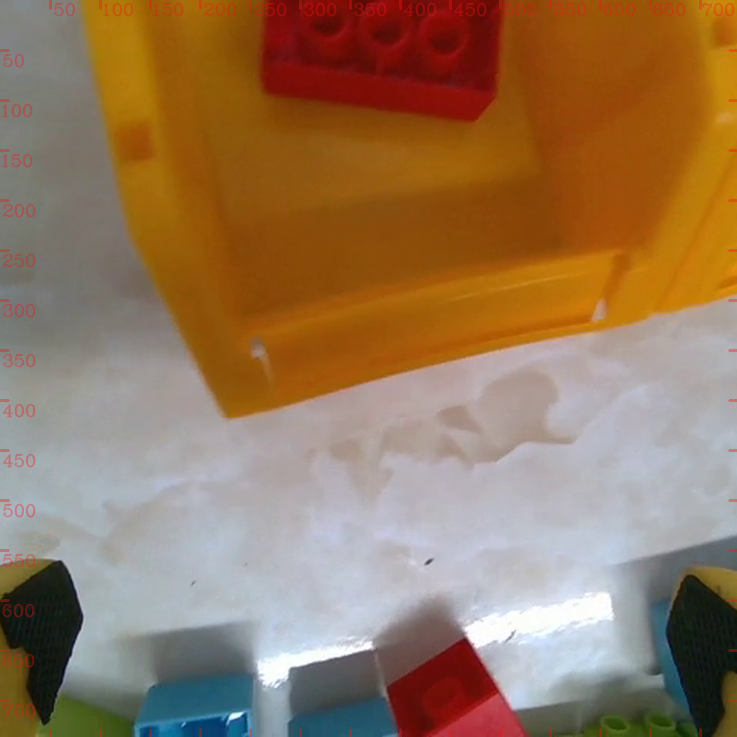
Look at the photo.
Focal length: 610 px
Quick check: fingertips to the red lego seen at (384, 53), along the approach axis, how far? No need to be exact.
4 inches
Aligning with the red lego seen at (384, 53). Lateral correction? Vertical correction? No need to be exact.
0 inches to the right, 3 inches up
